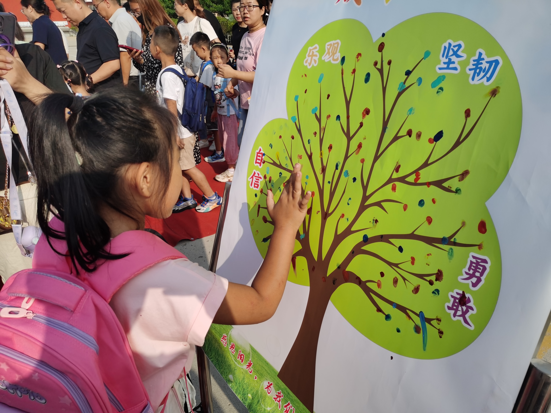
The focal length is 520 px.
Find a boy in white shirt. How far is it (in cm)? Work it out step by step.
Location: (176, 104)
Opposite edges: (158, 27), (199, 210)
Size in pixels = sqrt((199 - 158)**2 + (210 - 27)**2) = 188 px
True size ~ 116.9 cm
Distance from the camera = focal length * true size / size in pixels = 520 * 116.9 / 188 = 323.3 cm
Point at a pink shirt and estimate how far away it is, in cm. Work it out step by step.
Location: (248, 61)
Opposite edges: (241, 107), (255, 31)
Size in pixels = sqrt((255 - 241)**2 + (107 - 31)**2) = 77 px
True size ~ 48.7 cm
Distance from the camera = focal length * true size / size in pixels = 520 * 48.7 / 77 = 328.9 cm
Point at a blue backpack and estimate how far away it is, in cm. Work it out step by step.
Location: (192, 102)
Opposite edges: (185, 72), (198, 130)
Size in pixels = sqrt((198 - 185)**2 + (130 - 72)**2) = 59 px
True size ~ 38.6 cm
Distance from the camera = focal length * true size / size in pixels = 520 * 38.6 / 59 = 340.2 cm
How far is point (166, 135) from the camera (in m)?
1.539
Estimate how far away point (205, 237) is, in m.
3.311
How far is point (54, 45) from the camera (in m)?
3.584
